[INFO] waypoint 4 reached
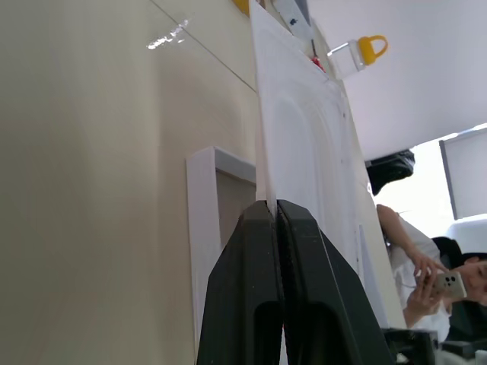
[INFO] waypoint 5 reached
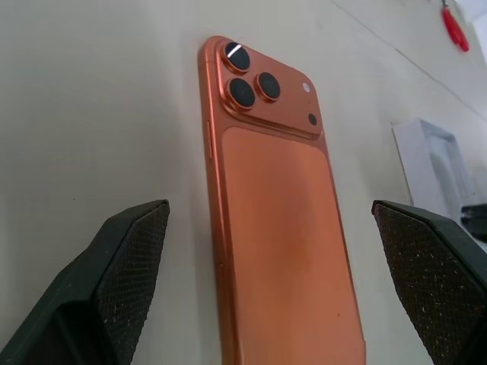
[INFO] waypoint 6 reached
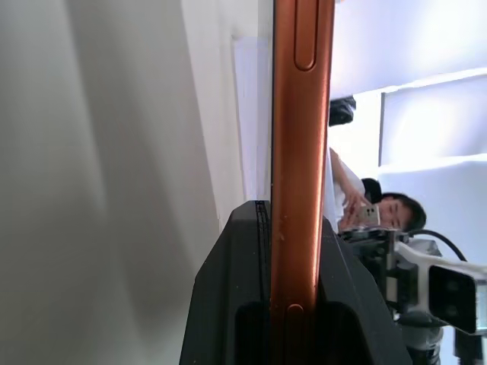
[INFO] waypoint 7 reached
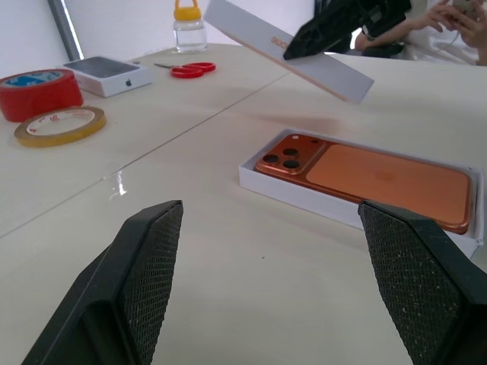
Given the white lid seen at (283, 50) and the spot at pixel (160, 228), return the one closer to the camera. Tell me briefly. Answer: I'd say the spot at pixel (160, 228).
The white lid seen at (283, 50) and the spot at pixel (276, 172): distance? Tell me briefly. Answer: 139 mm or so.
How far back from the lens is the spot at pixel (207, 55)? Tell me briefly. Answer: It's roughly 711 mm from the lens.
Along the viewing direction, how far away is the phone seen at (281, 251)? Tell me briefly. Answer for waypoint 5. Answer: The camera is 125 mm from the phone seen at (281, 251).
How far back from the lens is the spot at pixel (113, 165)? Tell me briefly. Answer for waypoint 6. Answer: Somewhere near 97 mm.
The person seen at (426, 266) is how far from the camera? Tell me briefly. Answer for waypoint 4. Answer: The camera is 966 mm from the person seen at (426, 266).
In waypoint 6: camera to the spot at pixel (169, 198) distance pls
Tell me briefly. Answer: The depth is 123 mm.
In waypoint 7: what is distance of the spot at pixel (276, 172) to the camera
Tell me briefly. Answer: 245 mm from the camera.
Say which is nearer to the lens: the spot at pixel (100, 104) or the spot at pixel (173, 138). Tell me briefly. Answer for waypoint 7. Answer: It's the spot at pixel (173, 138).
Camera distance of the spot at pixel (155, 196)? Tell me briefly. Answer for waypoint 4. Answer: I'd estimate 152 mm.
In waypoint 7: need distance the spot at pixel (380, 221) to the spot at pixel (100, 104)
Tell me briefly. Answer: It's about 478 mm.
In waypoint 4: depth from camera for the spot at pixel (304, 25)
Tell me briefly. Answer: 485 mm, roughly.
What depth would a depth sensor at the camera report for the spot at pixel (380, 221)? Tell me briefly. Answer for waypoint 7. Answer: Close to 88 mm.
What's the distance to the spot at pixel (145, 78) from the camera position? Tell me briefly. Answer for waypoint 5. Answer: About 118 mm from the camera.
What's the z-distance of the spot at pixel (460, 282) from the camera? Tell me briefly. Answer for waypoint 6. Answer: The camera is 211 mm from the spot at pixel (460, 282).
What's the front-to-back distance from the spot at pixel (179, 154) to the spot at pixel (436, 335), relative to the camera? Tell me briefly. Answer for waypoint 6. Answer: The gap is 116 mm.
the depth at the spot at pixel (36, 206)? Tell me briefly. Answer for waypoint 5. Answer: The spot at pixel (36, 206) sits about 84 mm away.
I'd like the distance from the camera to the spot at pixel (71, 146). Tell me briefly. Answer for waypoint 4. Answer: Close to 123 mm.
